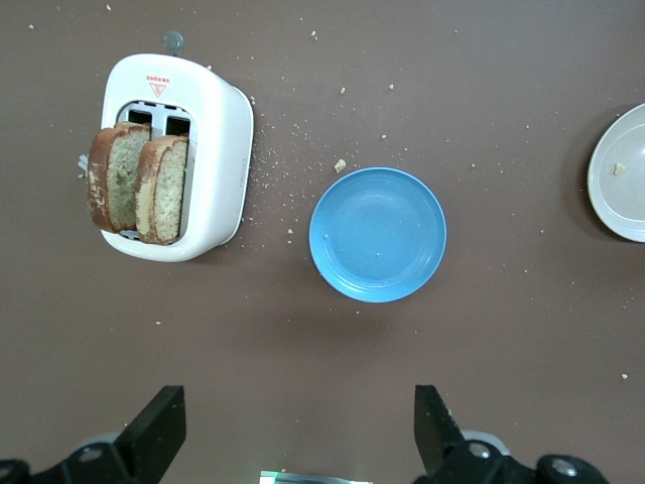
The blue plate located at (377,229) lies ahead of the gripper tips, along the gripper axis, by 0.423 m.
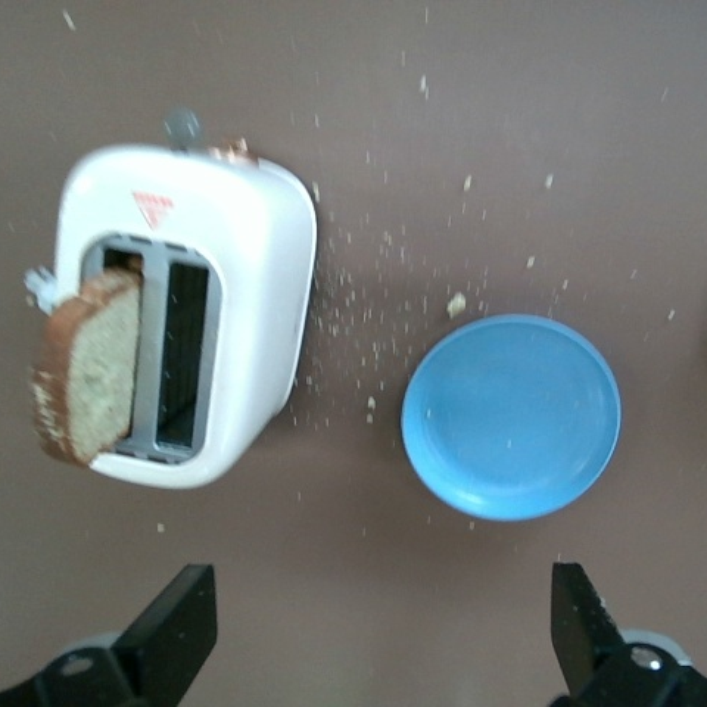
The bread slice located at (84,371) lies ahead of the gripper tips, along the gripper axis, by 0.152 m.
